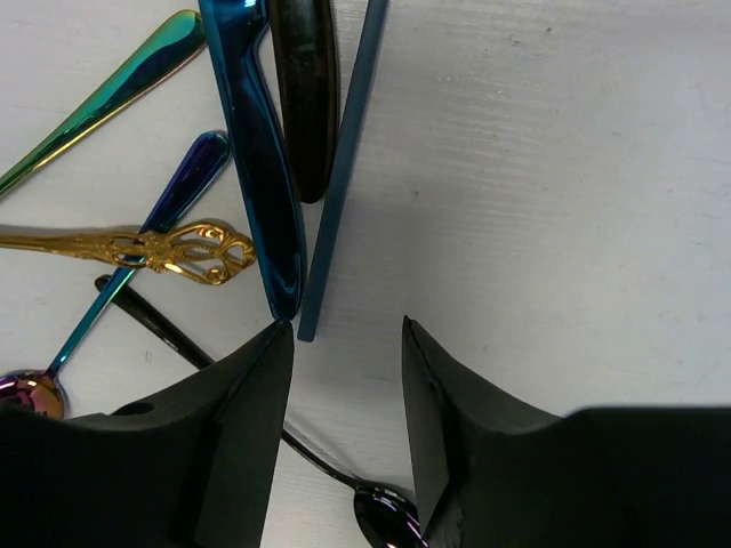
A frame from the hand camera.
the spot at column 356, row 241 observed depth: 15.9 centimetres
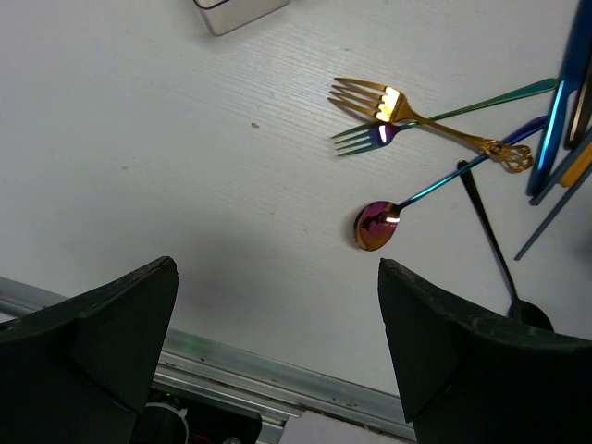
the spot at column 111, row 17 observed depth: 29.6 centimetres
